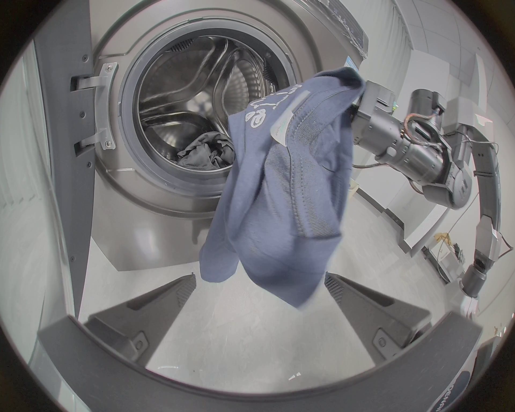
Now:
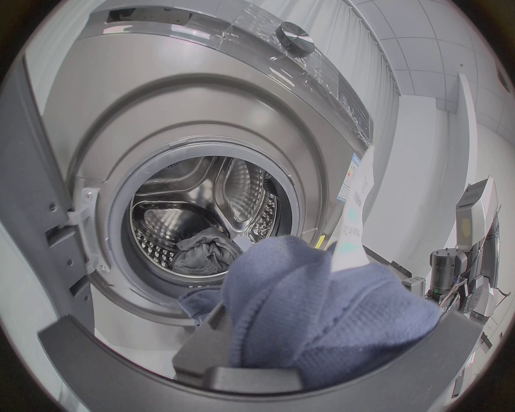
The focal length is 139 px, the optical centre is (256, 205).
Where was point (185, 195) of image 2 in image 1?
[185, 106]
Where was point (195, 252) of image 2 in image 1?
[197, 151]
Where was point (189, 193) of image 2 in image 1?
[189, 105]
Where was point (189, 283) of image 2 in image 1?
[193, 174]
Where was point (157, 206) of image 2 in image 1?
[159, 121]
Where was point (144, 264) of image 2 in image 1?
[150, 151]
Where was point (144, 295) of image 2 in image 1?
[149, 178]
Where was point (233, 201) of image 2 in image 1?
[233, 114]
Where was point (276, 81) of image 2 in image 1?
out of view
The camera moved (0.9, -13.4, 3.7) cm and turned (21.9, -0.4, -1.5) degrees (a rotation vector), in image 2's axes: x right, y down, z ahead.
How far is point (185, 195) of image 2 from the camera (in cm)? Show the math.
In image 1: (185, 106)
Lens distortion: too large to triangulate
Estimated depth: about 41.9 cm
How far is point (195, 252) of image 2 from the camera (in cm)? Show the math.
In image 1: (197, 151)
Lens distortion: too large to triangulate
Estimated depth: about 32.8 cm
